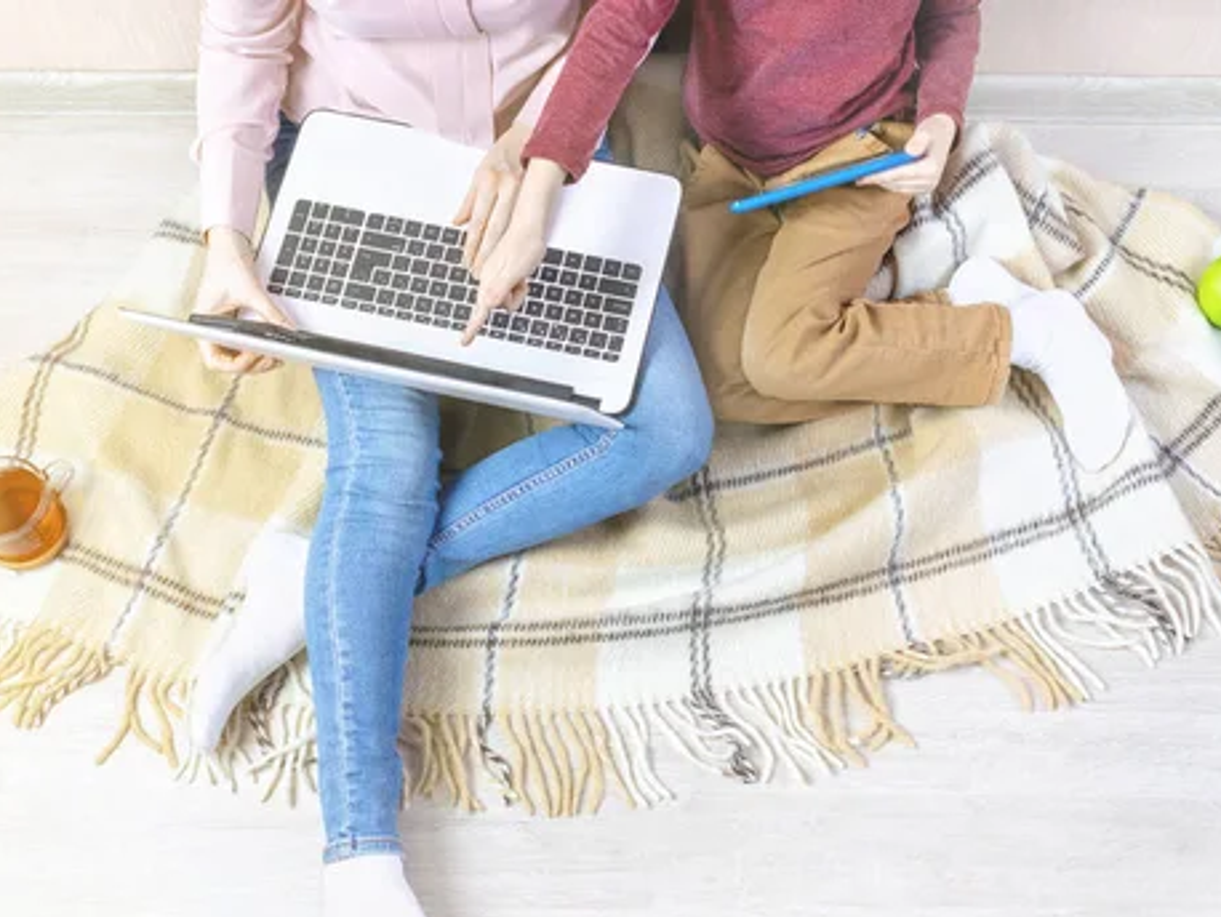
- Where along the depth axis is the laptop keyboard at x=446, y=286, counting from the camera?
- 1.55 m.
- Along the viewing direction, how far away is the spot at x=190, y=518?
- 1.72 m.
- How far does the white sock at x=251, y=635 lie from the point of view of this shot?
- 1.59 m.
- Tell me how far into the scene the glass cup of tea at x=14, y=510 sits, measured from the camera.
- 1.69 m.
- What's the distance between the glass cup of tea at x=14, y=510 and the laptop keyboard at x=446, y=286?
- 0.48 m.
